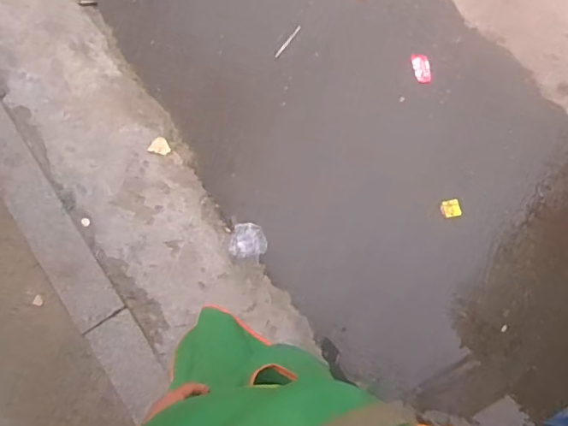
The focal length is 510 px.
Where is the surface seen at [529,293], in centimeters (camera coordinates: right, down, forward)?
(77.7, 25.6, 160.3)

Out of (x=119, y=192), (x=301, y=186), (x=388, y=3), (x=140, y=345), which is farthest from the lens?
(x=388, y=3)

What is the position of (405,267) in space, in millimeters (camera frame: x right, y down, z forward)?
(385, 172, 1598)

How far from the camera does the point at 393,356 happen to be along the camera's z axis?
154.8cm

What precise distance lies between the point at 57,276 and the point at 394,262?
100.1cm

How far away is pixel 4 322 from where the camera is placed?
4.417 ft

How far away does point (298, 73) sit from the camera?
1869 millimetres

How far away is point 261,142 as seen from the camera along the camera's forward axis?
1.784 metres

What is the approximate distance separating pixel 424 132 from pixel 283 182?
0.535 m

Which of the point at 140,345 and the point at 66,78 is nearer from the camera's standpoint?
the point at 140,345

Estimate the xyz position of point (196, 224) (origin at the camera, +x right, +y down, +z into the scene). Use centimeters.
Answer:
(-27.7, 3.6, 159.6)

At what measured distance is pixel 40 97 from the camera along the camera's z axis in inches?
65.20

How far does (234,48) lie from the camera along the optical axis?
1900mm

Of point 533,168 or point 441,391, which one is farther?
point 533,168

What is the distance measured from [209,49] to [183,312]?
1.000m

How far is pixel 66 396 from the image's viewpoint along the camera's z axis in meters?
1.312

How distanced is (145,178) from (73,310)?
45.6cm

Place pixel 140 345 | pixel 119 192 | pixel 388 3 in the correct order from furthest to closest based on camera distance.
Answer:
pixel 388 3, pixel 119 192, pixel 140 345

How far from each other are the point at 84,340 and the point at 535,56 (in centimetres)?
183.6

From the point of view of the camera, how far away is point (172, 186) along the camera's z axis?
163.3cm

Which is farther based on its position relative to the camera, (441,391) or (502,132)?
(502,132)

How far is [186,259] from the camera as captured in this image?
5.007ft

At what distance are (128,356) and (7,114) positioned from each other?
2.824 feet
